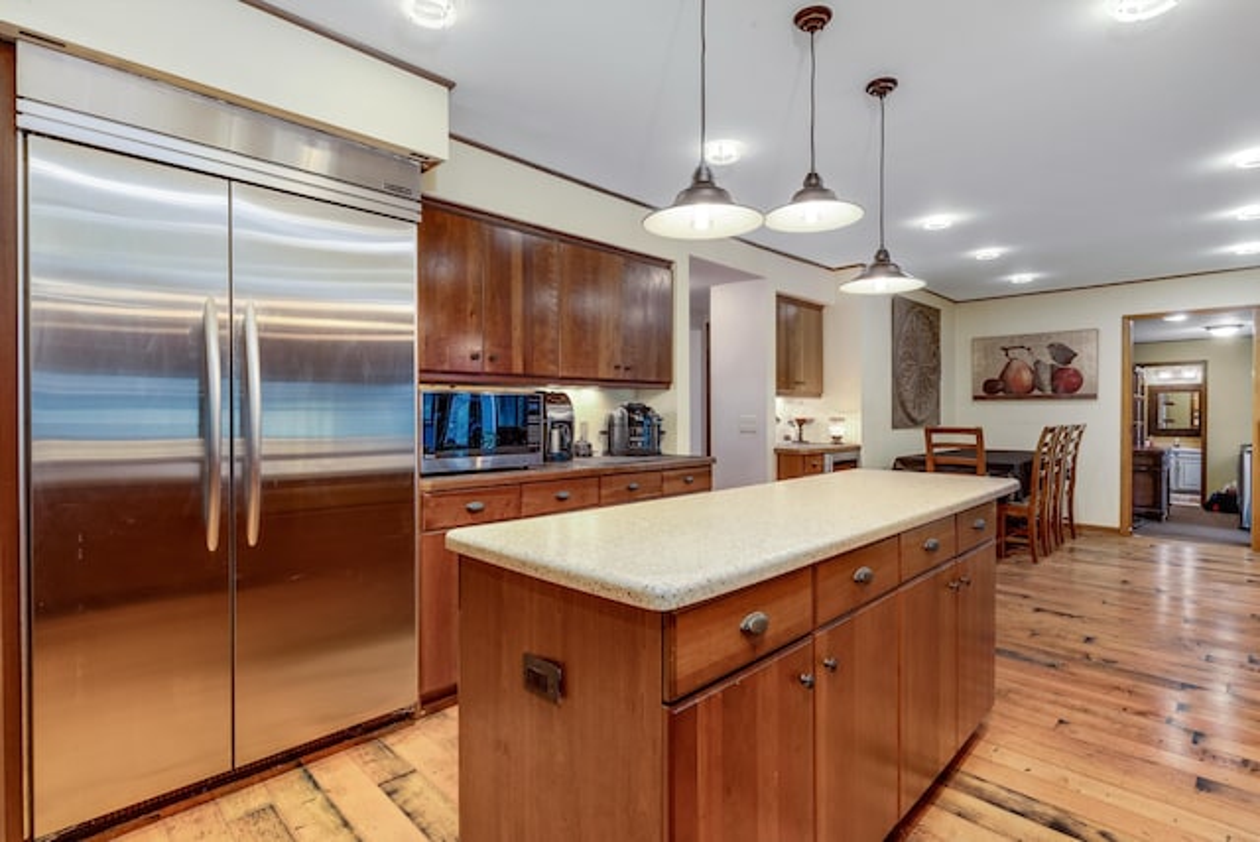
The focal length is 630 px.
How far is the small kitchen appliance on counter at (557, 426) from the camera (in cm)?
335.0
